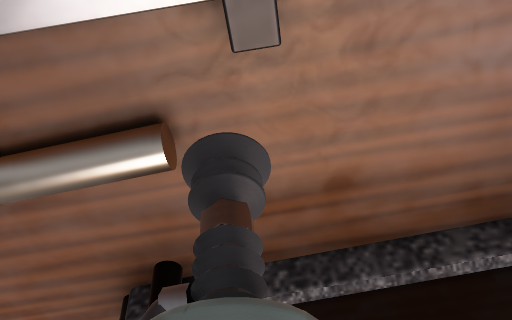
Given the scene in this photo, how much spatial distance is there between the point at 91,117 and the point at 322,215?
194 mm

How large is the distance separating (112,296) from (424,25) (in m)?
0.350

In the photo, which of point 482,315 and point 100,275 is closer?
point 482,315

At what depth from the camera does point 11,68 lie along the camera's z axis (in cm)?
27.0

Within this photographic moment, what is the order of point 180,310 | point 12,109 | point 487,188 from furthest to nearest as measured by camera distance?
point 487,188 → point 12,109 → point 180,310

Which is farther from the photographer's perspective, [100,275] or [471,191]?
[100,275]

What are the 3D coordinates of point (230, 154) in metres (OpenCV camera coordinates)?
(-0.007, -0.001, 0.116)

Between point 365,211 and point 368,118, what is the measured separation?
0.093m

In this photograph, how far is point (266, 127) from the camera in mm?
309

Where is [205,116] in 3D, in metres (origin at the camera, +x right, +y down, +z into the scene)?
(-0.034, -0.029, 0.300)

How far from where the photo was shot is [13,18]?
0.794 feet

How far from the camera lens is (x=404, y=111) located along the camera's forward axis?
0.308m

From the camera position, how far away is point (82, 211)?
348 millimetres

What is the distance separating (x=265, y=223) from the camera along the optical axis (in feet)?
1.214

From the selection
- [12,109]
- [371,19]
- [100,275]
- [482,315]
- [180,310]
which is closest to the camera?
[180,310]

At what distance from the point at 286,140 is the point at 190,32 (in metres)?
0.102

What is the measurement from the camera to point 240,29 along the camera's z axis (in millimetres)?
238

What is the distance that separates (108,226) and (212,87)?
0.154 metres

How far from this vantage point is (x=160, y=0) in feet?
0.791

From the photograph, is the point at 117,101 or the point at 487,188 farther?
the point at 487,188

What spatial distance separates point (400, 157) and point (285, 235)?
0.116 m

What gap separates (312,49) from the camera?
0.275m

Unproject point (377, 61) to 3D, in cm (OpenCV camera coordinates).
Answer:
(7.7, -6.3, 28.3)
